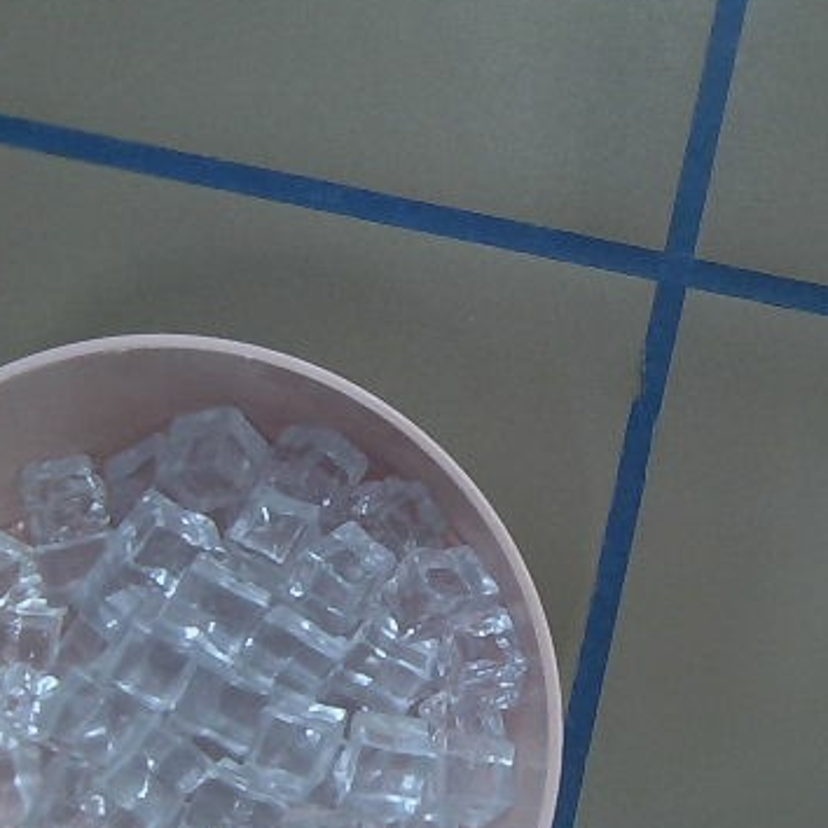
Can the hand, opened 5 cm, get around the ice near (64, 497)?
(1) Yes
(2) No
(1) Yes
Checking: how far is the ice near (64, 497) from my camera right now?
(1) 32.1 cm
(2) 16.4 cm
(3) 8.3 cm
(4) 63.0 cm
(1) 32.1 cm
